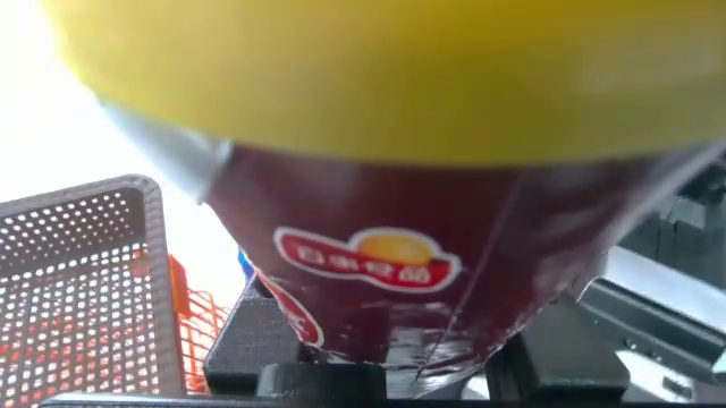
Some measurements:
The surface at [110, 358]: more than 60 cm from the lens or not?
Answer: no
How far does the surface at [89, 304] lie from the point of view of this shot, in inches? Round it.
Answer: Estimated at 15 in.
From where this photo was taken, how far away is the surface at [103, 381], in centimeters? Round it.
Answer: I'd estimate 35 cm.
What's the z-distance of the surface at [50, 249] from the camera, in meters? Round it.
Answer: It's roughly 0.39 m from the lens.
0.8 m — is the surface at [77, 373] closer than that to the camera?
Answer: yes
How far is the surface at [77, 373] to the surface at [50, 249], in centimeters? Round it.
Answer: That's roughly 13 cm.
